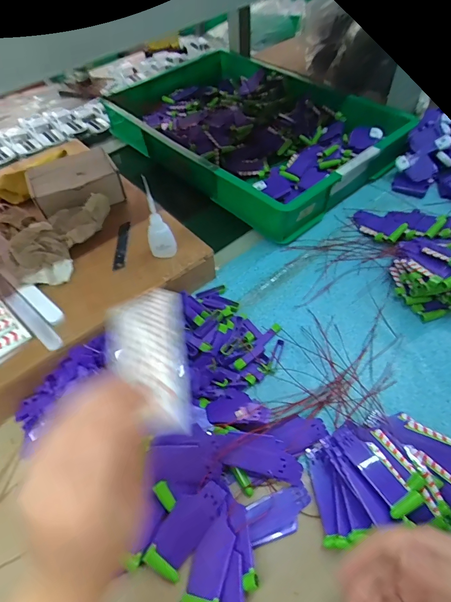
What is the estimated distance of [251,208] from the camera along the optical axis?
22.52 inches

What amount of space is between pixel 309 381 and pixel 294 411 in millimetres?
40

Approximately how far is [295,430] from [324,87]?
2.111ft

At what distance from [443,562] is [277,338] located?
0.273 m

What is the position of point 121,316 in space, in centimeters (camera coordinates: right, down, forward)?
(-10.1, 1.5, 34.4)

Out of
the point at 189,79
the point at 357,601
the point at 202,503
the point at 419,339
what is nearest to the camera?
the point at 357,601

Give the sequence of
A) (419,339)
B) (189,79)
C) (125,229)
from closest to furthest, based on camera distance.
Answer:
(419,339) → (125,229) → (189,79)

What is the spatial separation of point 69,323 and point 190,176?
36.4cm

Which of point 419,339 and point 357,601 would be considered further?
point 419,339

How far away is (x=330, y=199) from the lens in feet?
1.902

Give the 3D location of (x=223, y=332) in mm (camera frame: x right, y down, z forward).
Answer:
(-2, 41, 461)

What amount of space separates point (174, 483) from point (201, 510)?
3.7cm

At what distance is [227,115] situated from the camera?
710 mm

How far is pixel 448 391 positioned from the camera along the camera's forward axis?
44.5 cm

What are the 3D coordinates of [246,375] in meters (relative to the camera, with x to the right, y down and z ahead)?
(0.026, 0.093, 0.445)

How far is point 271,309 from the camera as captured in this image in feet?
1.665

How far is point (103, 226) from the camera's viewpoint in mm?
543

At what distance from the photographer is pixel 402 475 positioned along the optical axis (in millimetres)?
354

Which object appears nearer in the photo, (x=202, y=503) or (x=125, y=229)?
(x=202, y=503)

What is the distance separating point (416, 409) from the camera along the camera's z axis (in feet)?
1.410

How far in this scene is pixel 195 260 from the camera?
1.595 ft

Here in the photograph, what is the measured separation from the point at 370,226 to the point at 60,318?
48.6 centimetres

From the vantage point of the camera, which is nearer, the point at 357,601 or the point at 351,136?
the point at 357,601
